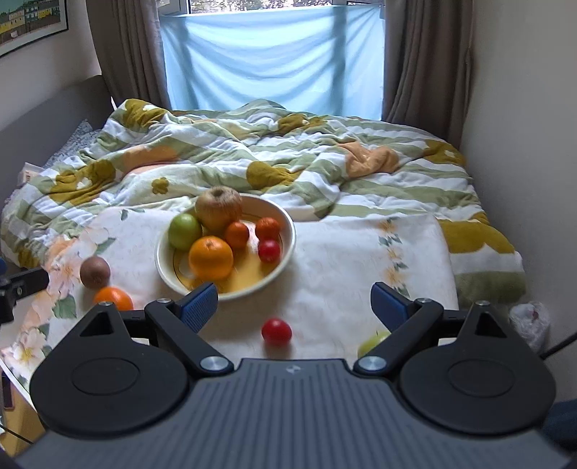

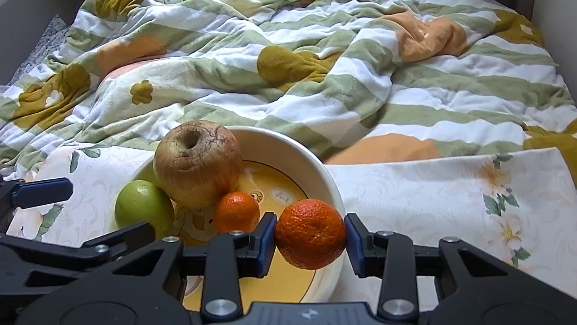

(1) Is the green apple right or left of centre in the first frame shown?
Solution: left
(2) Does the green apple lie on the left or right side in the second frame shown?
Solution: left
